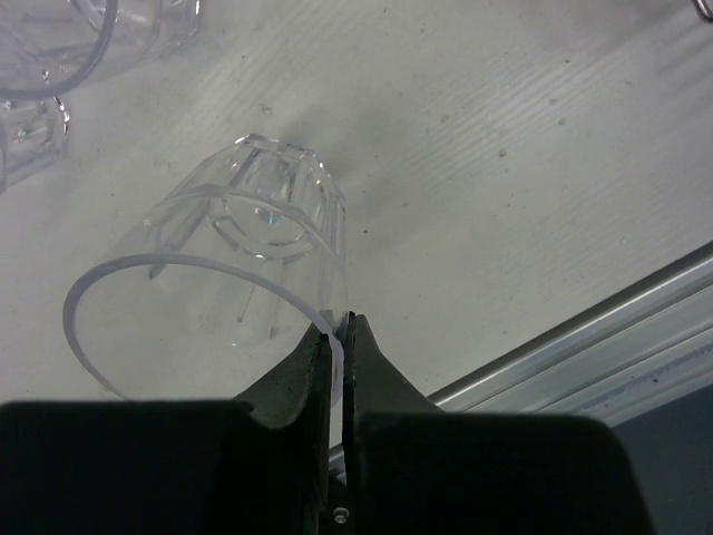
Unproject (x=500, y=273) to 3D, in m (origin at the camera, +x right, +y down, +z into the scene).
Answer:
(0.083, 0.002, 0.264)

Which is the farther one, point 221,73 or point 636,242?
point 636,242

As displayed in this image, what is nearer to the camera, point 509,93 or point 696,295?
point 509,93

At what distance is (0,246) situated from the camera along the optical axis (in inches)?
10.87

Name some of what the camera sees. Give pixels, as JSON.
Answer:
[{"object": "clear glass", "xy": [251, 240]}]

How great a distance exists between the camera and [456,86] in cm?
21.6

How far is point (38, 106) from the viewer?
9.18 inches

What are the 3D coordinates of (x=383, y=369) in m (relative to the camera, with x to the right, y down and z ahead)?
(0.005, 0.022, 0.097)

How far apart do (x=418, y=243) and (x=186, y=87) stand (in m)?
0.151

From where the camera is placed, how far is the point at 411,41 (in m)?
0.208

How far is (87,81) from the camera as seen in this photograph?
0.740ft

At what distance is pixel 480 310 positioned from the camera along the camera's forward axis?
277 mm

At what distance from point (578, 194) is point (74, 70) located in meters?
0.277

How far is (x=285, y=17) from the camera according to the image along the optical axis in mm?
206

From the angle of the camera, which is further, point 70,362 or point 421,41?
point 70,362

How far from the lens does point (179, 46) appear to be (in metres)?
0.215

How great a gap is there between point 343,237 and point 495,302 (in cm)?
10.4

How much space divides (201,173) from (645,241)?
255mm
